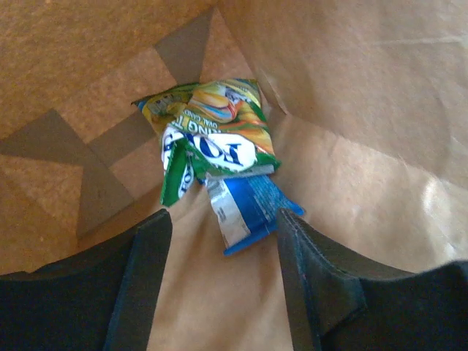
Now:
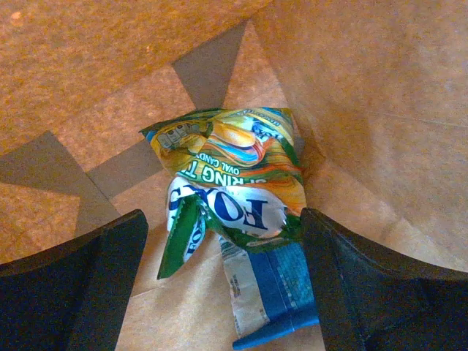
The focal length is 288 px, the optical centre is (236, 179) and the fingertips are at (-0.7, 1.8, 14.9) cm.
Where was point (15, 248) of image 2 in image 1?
[30, 216]
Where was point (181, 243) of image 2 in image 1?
[176, 183]
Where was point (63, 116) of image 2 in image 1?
[66, 94]
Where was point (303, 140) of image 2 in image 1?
[269, 106]
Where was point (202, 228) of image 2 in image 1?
[191, 172]
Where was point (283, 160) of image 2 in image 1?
[252, 117]
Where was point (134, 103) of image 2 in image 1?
[125, 81]
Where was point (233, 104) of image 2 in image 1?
[208, 79]
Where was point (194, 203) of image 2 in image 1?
[183, 147]
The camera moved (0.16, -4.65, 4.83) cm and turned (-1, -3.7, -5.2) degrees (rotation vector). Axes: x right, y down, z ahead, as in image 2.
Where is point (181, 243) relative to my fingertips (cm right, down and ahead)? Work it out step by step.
Same point in image 1: (176, 183)
Lens distortion: small
Without the rotation = (176, 183) rotated by (1, 3.7, 5.2) degrees = (195, 173)
Disparity in y = 173 − 243 = -70 px
Pixels from centre = 173 − 179 = -6 px
Depth = (focal length × move down − pixels from centre × move ahead) / disparity = (288 × (-4.65) − (-6) × 4.83) / (-70) = (-1339.2 − (-28.98)) / (-70) = -1310.22 / (-70) = 18.7 cm
Right of the camera = (x − centre x) × depth / focal length = (181 − 236) × 18.7 / 288 = -3.6 cm
Down from the camera = (y − centre y) × depth / focal length = (243 − 179) × 18.7 / 288 = 4.2 cm
From the fingertips = (right, down, depth) − fingertips = (-3.6, 4.2, 18.7) − (-0.7, 1.8, 14.9) = (-2.9, 2.4, 3.8) cm
Between the fingers? no
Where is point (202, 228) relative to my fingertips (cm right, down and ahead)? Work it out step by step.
Same point in image 1: (191, 172)
Lens distortion: small
Without the rotation = (191, 172) rotated by (1, 3.7, 5.2) degrees = (211, 164)
Disparity in y = 164 − 228 = -64 px
Pixels from centre = 164 − 179 = -15 px
Depth = (focal length × move down − pixels from centre × move ahead) / disparity = (288 × (-4.65) − (-15) × 4.83) / (-64) = (-1339.2 − (-72.45)) / (-64) = -1266.75 / (-64) = 19.8 cm
Right of the camera = (x − centre x) × depth / focal length = (202 − 236) × 19.8 / 288 = -2.3 cm
Down from the camera = (y − centre y) × depth / focal length = (228 − 179) × 19.8 / 288 = 3.4 cm
From the fingertips = (right, down, depth) − fingertips = (-2.3, 3.4, 19.8) − (-0.7, 1.8, 14.9) = (-1.6, 1.6, 4.9) cm
Between the fingers? no
